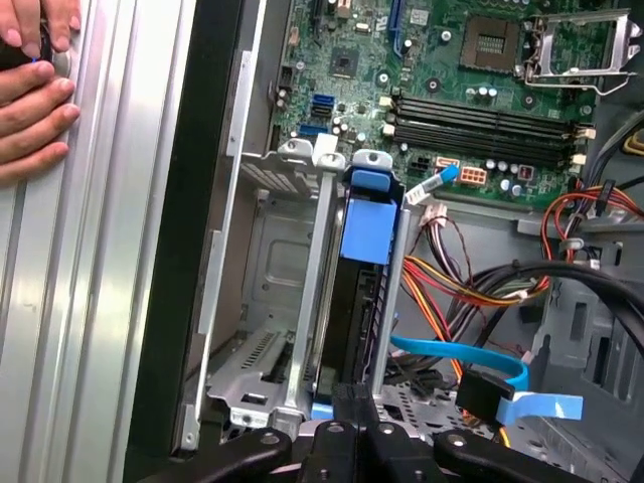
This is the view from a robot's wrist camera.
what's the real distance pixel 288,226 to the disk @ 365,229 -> About 6.4 inches.
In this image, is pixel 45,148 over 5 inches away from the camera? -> Yes.
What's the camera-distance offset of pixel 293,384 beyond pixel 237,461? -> About 3.4 inches.
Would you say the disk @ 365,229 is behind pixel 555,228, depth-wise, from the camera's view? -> No.
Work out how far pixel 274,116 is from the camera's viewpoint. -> About 12.3 inches.
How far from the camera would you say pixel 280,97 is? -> About 12.0 inches.
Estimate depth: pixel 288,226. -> About 13.0 inches.
